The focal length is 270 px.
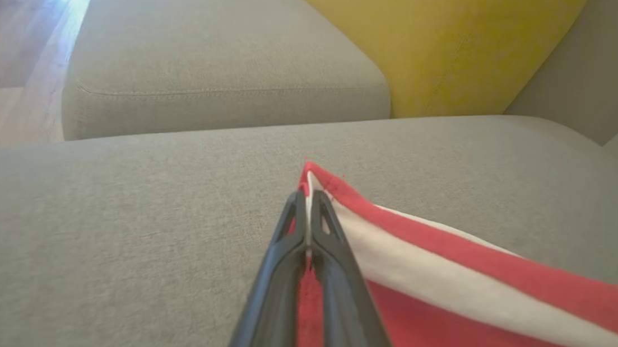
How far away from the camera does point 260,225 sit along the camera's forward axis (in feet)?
0.637

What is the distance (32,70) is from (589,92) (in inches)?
61.83

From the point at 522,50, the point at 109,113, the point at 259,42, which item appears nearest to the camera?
the point at 109,113

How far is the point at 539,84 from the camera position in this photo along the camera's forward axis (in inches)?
24.08

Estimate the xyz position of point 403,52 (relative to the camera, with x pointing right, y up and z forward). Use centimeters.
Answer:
(19.5, 25.0, 56.1)

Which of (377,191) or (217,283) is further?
(377,191)

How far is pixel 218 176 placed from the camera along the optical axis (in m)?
0.225

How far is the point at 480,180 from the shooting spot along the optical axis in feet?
0.937

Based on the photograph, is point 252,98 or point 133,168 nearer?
point 133,168

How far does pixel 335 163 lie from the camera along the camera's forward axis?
0.865ft

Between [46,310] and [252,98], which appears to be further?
[252,98]

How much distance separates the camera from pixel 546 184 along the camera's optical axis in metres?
0.309

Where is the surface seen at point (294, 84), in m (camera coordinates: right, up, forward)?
(-0.024, 0.146, 0.450)

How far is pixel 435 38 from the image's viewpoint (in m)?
0.497

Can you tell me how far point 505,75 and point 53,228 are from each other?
2.386ft

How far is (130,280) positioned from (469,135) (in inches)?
15.89

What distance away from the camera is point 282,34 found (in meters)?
0.518

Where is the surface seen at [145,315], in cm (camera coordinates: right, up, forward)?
(-8.7, -7.6, 14.0)

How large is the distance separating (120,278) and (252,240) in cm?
7.8

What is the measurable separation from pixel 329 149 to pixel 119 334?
0.714 feet

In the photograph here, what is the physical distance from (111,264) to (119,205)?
0.048m

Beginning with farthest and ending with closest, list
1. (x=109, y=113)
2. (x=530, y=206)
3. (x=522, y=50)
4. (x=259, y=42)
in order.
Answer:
(x=522, y=50), (x=259, y=42), (x=109, y=113), (x=530, y=206)

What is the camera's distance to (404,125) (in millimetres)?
363
